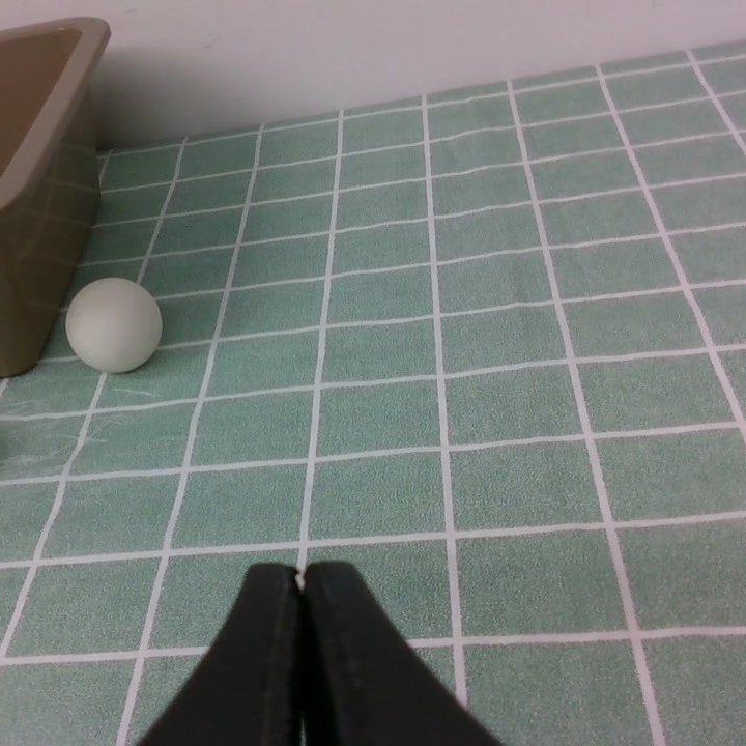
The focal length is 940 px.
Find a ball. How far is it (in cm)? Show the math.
Position in the image: (114, 319)
Edges: (65, 325), (162, 325)
Size in the image = 162 - 65 = 97 px
Actual size ≈ 3.9 cm
Depth = focal length × actual size / size in the image = 940 × 3.9 / 97 = 37.8 cm
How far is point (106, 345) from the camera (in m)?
0.381
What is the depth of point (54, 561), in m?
0.322
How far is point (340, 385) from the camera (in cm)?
36.1
